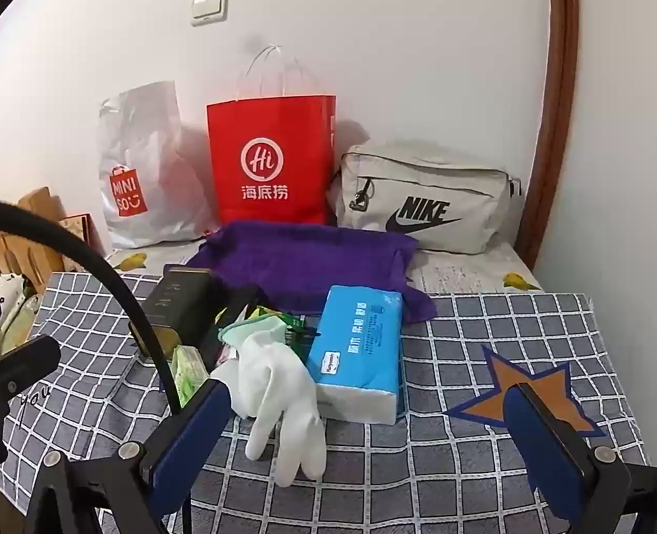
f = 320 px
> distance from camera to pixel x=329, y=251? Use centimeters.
About 57.5 cm
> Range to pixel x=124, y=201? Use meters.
About 0.538 m
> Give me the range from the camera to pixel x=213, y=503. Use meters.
About 0.213 m
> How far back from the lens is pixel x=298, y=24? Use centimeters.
About 55.1 cm
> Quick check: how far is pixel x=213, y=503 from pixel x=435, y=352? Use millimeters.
About 302 mm
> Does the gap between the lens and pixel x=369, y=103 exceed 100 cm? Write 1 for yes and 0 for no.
0
